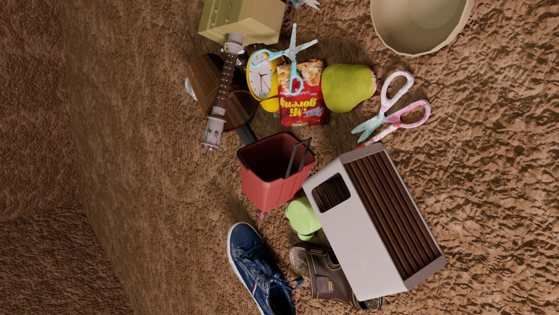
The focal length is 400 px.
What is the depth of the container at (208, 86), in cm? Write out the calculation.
Opposite edges: (204, 54), (239, 127)
Actual span parallel to the image plane ≈ 20.1 cm
Span in pixels = √((239 − 204)² + (127 − 54)²) = 81 px
Distance from the camera = focal length × actual span / span in pixels = 400 × 20.1 / 81 = 99.3 cm
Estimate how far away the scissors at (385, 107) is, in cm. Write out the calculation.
Opposite edges: (358, 142), (426, 100)
Actual span parallel to the image plane ≈ 13.8 cm
Span in pixels = √((426 − 358)² + (142 − 100)²) = 80 px
Distance from the camera = focal length × actual span / span in pixels = 400 × 13.8 / 80 = 69.0 cm
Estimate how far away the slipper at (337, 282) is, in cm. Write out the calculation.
Opposite edges: (295, 243), (365, 309)
Actual span parallel to the image plane ≈ 20.4 cm
Span in pixels = √((365 − 295)² + (309 − 243)²) = 96 px
Distance from the camera = focal length × actual span / span in pixels = 400 × 20.4 / 96 = 85.0 cm
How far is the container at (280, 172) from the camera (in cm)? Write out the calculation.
Opposite edges: (275, 134), (275, 208)
Actual span parallel to the image plane ≈ 15.6 cm
Span in pixels = 208 − 134 = 74 px
Distance from the camera = focal length × actual span / span in pixels = 400 × 15.6 / 74 = 84.3 cm
